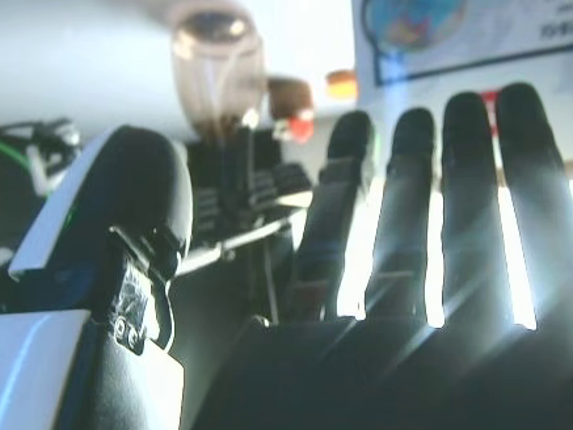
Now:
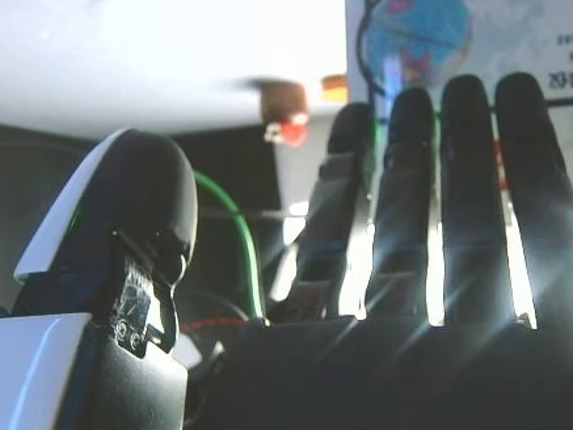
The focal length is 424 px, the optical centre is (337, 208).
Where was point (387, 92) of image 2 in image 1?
[391, 55]
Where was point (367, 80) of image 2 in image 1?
[373, 46]
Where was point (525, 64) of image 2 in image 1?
[517, 20]
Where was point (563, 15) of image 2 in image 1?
out of view
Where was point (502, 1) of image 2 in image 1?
out of view
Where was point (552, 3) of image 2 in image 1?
out of view
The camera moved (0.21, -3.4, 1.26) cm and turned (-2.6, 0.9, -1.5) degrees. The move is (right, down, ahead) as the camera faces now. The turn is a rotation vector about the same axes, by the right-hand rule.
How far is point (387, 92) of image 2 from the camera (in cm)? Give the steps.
In image 1: (391, 55)
Lens distortion: small
Corrected for the turn = (391, 55) rotated by (2.6, -0.9, 1.5) degrees = (389, 35)
Shift in y = 35 - 92 = -57 px
Pixels from centre = 35 - 208 = -173 px
Depth = (focal length × move down - pixels from centre × move ahead) / shift = (424 × (-3.4) - (-173) × 1.26) / (-57) = (-1441.6 - (-217.98)) / (-57) = -1223.62 / (-57) = 21.5 cm
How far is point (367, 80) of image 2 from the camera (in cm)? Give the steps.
In image 1: (373, 46)
Lens distortion: small
Corrected for the turn = (373, 46) rotated by (2.6, -0.9, 1.5) degrees = (371, 25)
Shift in y = 25 - 80 = -55 px
Pixels from centre = 25 - 208 = -183 px
Depth = (focal length × move down - pixels from centre × move ahead) / shift = (424 × (-3.4) - (-183) × 1.26) / (-55) = (-1441.6 - (-230.58)) / (-55) = -1211.02 / (-55) = 22.0 cm
